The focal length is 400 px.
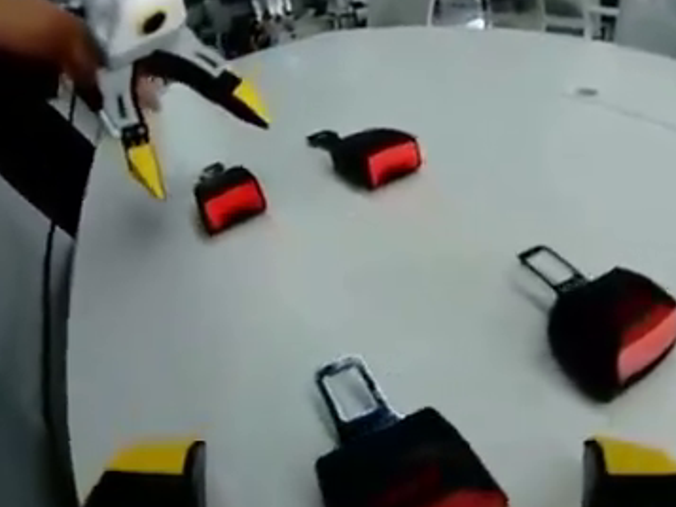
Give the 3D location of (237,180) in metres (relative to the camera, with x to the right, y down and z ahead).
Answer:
(-0.076, -0.055, 0.292)

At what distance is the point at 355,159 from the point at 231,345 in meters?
0.164

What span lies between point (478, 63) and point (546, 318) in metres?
0.601

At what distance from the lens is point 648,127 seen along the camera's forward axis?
1.026ft

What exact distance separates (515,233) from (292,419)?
161 millimetres

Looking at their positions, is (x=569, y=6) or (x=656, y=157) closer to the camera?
(x=656, y=157)

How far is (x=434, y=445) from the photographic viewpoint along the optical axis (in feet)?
0.347

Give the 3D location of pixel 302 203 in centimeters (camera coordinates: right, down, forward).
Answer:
(-2.8, -3.8, 30.3)

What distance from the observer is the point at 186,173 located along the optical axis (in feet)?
1.428

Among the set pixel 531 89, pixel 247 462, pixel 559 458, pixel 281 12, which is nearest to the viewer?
pixel 559 458

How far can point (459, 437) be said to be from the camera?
0.107 m

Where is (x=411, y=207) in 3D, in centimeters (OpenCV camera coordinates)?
(5.0, -3.2, 26.6)

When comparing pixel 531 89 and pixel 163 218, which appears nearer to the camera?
pixel 163 218

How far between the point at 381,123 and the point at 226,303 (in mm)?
278

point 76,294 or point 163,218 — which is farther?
point 163,218

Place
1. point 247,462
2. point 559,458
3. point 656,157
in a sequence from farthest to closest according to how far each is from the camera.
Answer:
point 656,157 → point 247,462 → point 559,458

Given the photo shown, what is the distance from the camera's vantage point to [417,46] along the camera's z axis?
86.0cm

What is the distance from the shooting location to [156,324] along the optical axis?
0.735ft

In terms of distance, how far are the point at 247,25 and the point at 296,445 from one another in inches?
244.34

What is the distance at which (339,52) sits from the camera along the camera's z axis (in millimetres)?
991

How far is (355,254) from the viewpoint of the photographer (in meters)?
0.237

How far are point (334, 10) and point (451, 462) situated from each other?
6192 millimetres

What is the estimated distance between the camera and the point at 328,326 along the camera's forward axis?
7.63 inches
